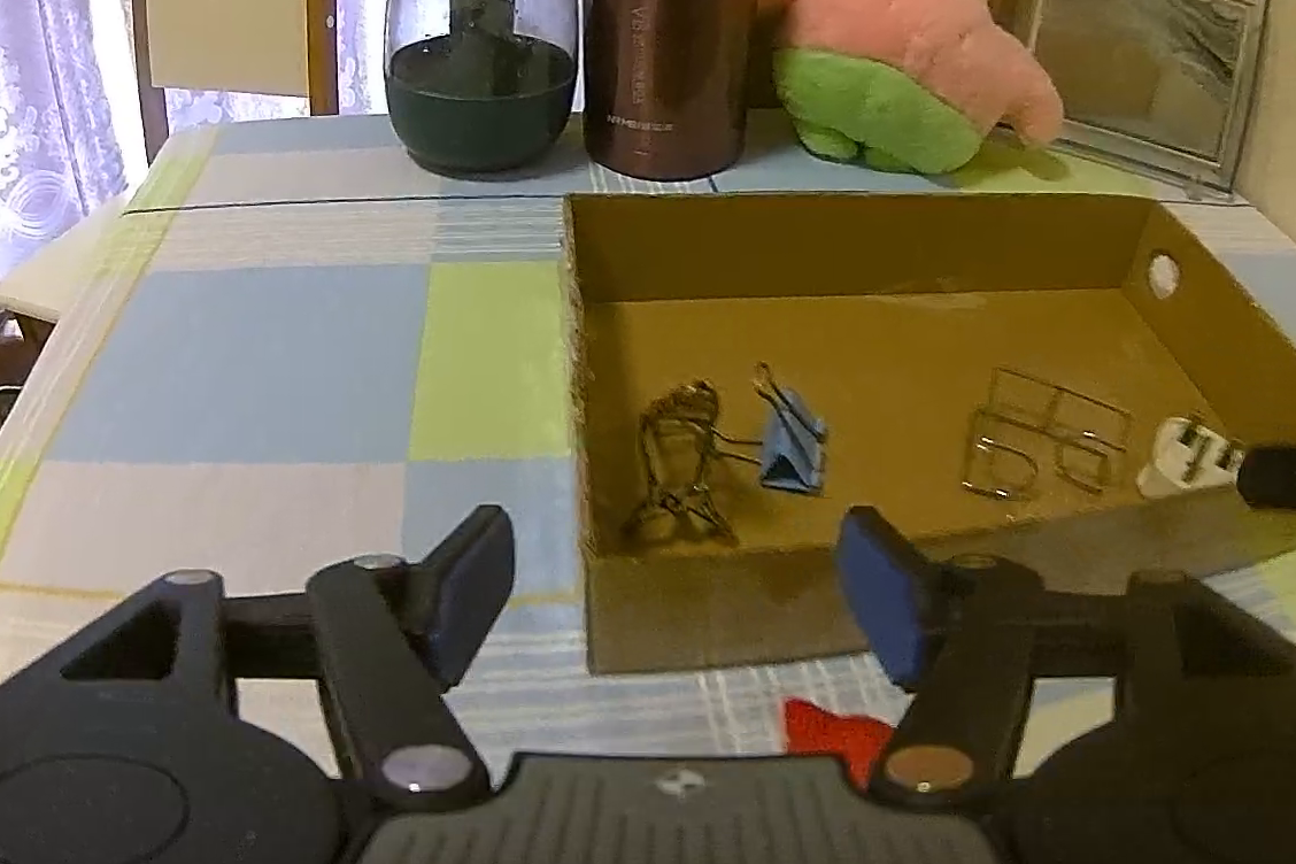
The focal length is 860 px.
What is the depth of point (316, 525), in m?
0.30
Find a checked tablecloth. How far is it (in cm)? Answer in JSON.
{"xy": [265, 332], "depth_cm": 38.7}
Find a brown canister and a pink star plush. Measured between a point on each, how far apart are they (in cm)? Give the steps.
Brown canister: at (668, 28), depth ~ 49.7 cm
Pink star plush: at (916, 28), depth ~ 50.2 cm
Difference in the image plane ~ 15.4 cm
Depth difference = 50.2 - 49.7 = 0.5 cm
Total distance = sqrt(difference in the image plane**2 + depth difference**2) = sqrt(15.4**2 + 0.5**2) = 15.4 cm
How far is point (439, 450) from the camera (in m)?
0.34
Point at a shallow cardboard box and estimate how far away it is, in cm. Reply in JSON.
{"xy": [1243, 321], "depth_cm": 36.9}
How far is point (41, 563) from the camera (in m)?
0.26
